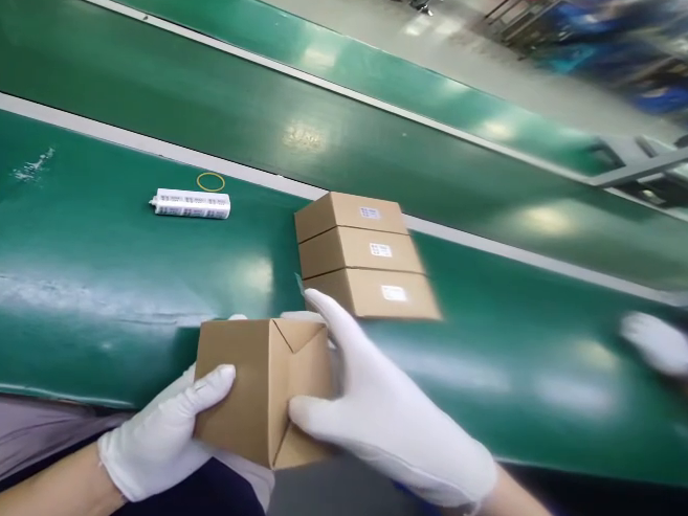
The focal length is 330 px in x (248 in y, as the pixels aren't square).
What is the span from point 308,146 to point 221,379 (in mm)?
535

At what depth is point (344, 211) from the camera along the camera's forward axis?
0.45 meters

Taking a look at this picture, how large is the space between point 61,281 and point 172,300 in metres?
0.13

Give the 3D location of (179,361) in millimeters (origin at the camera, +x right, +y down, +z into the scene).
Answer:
(-183, 158, 369)

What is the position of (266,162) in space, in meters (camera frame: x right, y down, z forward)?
(-0.126, -0.219, 0.543)

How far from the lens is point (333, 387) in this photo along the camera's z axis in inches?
12.55

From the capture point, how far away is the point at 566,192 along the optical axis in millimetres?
1175

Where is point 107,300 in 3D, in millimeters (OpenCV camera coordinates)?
(-254, 70, 319)

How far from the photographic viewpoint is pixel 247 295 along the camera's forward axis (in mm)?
434

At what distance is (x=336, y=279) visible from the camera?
42.3 cm

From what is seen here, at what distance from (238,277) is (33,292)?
0.24 meters

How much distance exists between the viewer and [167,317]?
1.183ft

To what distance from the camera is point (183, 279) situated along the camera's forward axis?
381 millimetres

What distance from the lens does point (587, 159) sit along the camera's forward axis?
5.311ft

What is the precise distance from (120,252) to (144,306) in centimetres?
9.0

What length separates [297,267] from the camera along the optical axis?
49.3cm
